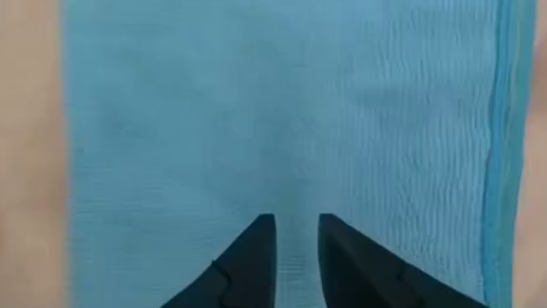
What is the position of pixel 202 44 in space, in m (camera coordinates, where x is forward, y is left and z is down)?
(0.126, 0.023, -0.035)

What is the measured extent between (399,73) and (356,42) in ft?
0.057

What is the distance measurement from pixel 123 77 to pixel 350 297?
0.095 meters

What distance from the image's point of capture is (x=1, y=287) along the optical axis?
126mm

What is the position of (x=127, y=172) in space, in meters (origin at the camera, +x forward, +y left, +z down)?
(0.127, 0.048, 0.006)

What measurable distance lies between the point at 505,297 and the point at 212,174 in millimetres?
110

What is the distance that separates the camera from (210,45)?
126 mm

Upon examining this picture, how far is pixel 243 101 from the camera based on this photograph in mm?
128

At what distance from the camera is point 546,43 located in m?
0.133

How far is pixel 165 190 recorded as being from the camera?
0.128 metres

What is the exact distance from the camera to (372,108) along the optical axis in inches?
5.15

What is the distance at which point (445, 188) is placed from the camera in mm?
134

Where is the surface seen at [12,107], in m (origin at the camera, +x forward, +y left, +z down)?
(0.123, 0.084, -0.015)

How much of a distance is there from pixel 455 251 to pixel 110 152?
0.396ft

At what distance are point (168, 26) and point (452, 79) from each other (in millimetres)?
94

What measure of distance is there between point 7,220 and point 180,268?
2.31 inches

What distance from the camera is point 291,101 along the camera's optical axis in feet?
0.423

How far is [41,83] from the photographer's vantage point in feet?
0.405
